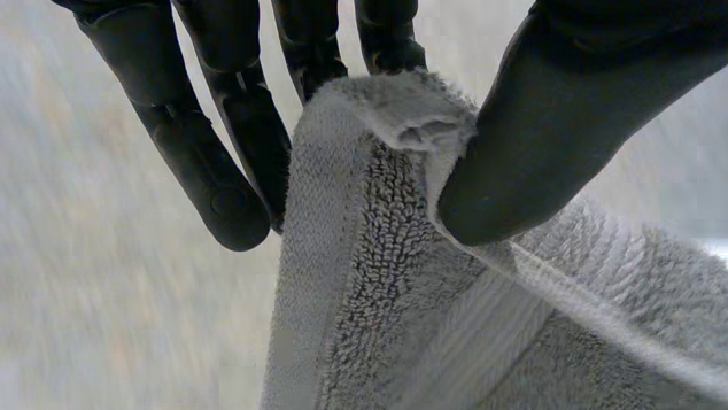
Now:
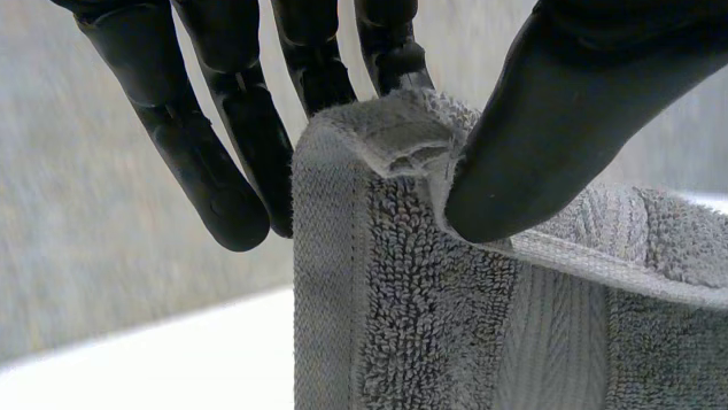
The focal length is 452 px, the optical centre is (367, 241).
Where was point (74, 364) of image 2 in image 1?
out of view
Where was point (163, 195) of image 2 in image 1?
[139, 327]
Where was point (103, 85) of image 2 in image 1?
[65, 212]
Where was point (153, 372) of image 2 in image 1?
out of view
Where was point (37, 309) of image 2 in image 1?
out of view
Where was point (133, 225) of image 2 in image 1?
[104, 367]
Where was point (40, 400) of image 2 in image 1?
out of view
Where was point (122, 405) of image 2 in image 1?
out of view
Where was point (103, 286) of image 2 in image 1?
out of view
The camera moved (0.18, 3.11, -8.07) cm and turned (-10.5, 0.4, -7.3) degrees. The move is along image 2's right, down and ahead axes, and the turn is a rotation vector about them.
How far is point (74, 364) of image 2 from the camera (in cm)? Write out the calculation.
Match in image 1: out of view, so can't triangulate
Depth ≈ 54.2 cm
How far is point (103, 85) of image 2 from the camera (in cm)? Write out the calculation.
Match in image 1: (65, 212)
Lens distortion: small
With the camera's turn undone = (65, 212) rotated by (10.5, -0.4, 7.3) degrees = (61, 86)
Parallax in x = 61 - 103 = -42 px
Pixels from centre = 61 - 367 = -306 px
Depth = (focal length × move right - pixels from centre × move ahead) / parallax = (452 × 0.18 - (-306) × (-8.07)) / (-42) = (81.36 - 2469.42) / (-42) = -2388.06 / (-42) = 56.9 cm
